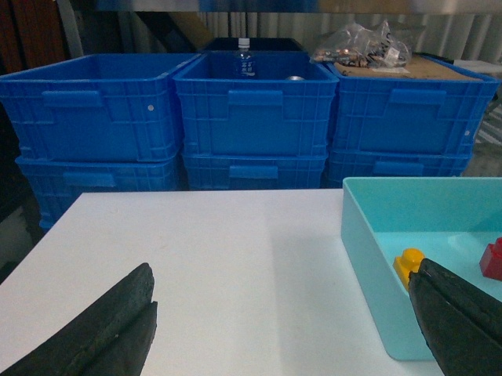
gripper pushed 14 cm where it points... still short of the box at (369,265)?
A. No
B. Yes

B

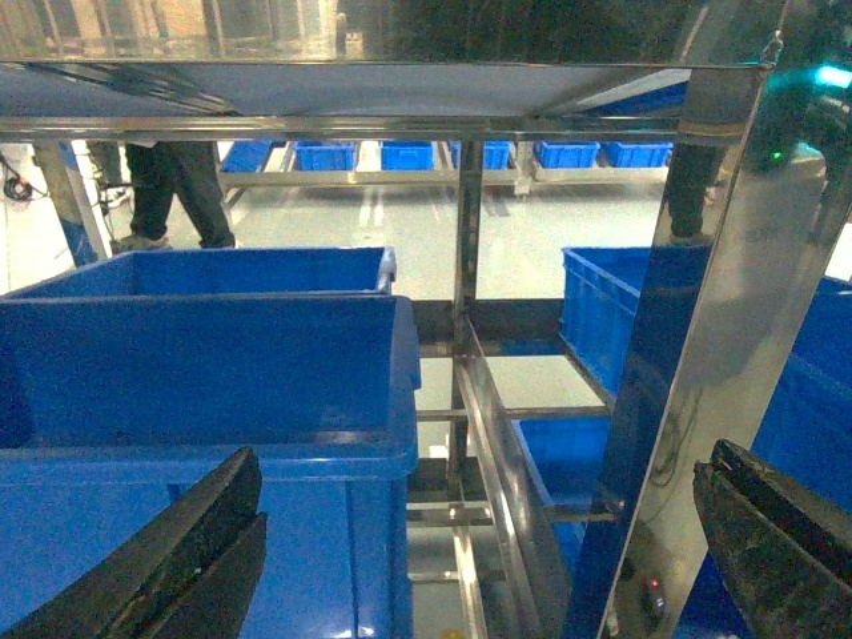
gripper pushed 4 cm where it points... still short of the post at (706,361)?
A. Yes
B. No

A

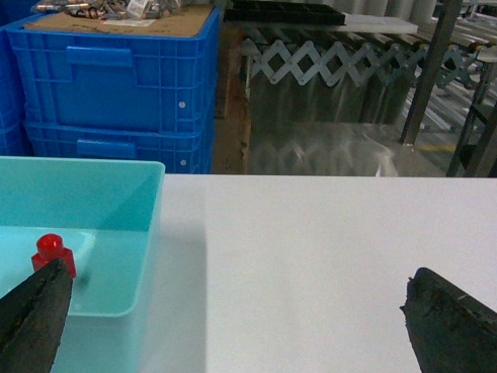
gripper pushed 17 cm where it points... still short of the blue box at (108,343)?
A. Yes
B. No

B

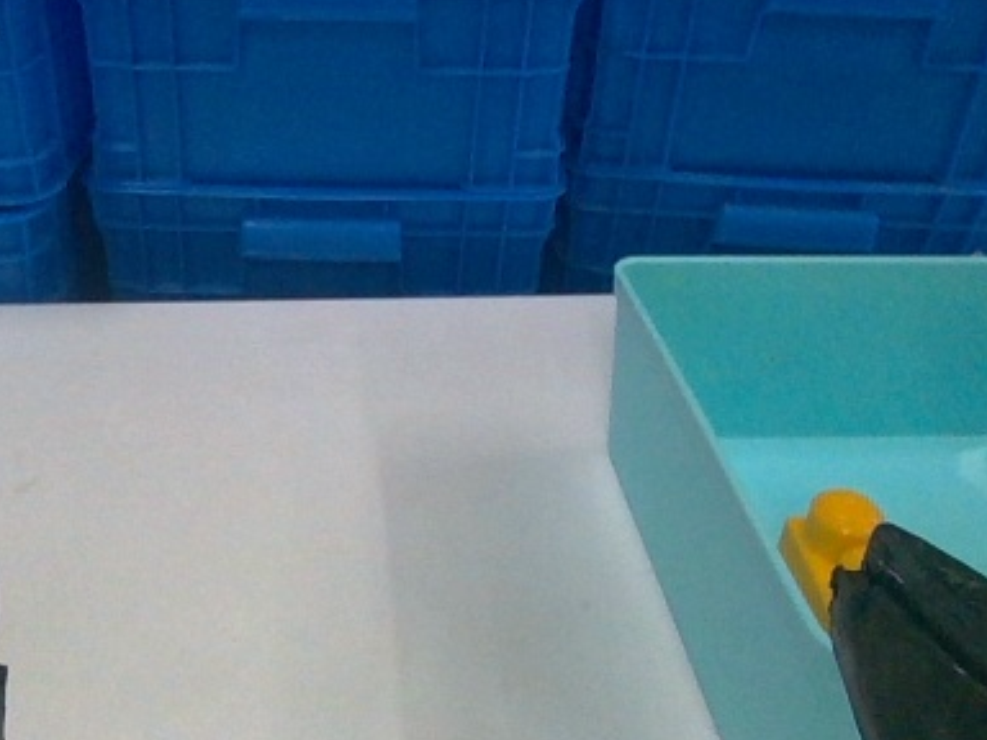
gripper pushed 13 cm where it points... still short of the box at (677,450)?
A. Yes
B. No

A

